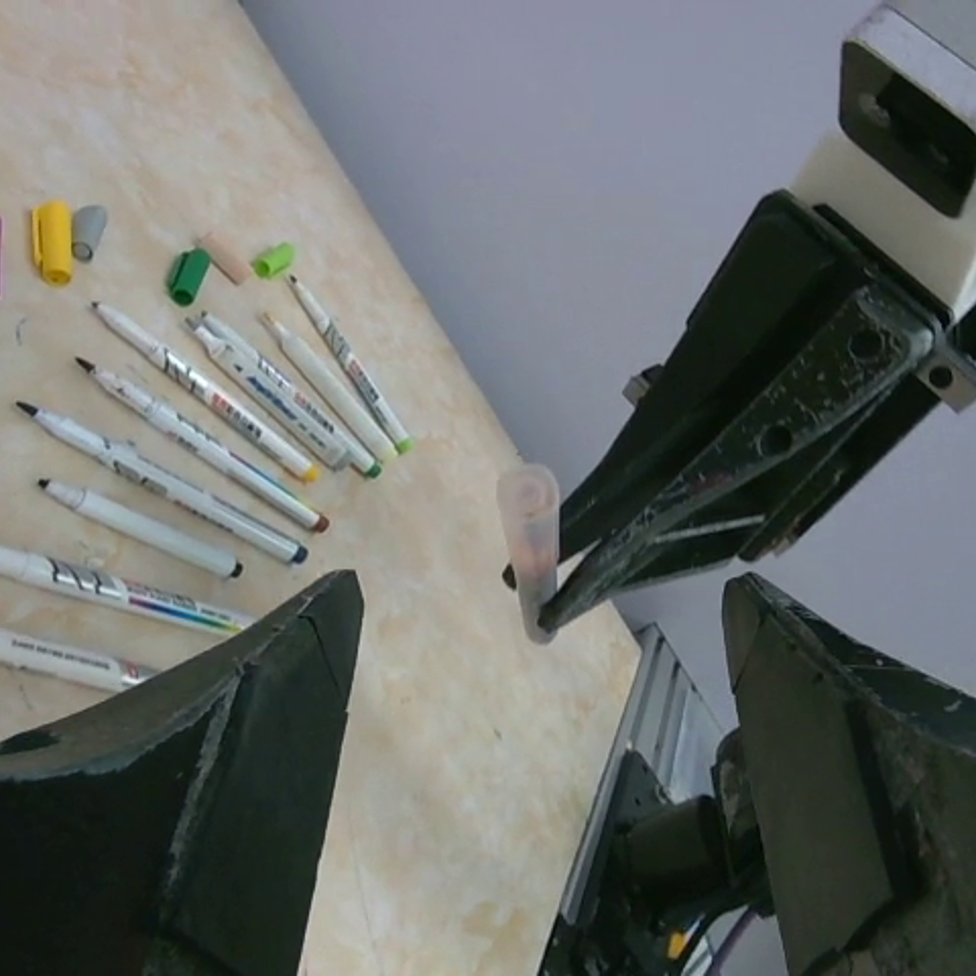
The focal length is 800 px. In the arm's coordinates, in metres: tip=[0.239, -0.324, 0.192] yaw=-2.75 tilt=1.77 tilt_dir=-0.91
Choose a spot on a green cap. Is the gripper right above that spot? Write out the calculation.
Green cap: pixel (188, 275)
Going straight down, the gripper lands at: (12, 919)
Gap right in the picture: about -0.100 m (measured parallel to the ground, though from here the point appears right of the landing spot)
Gap up in the picture: about 0.285 m
Picture right, in the arm's axes = (cos(yaw), sin(yaw)) = (cos(-2.75), sin(-2.75)) = (-0.924, -0.382)
Picture up, in the arm's axes = (-sin(yaw), cos(yaw)) = (0.382, -0.924)
Move = gap right * picture right + gap up * picture up = -0.100 * (-0.924, -0.382) + 0.285 * (0.382, -0.924) = (0.201, -0.225) m
Goal = tip + move = (0.239, -0.324) + (0.201, -0.225) = (0.440, -0.549) m
Length of the move = sqrt(0.201^2 + (-0.225)^2) = 0.302 m
Lined up (within 0.02 m)? 0.302 >= 0.02, so no
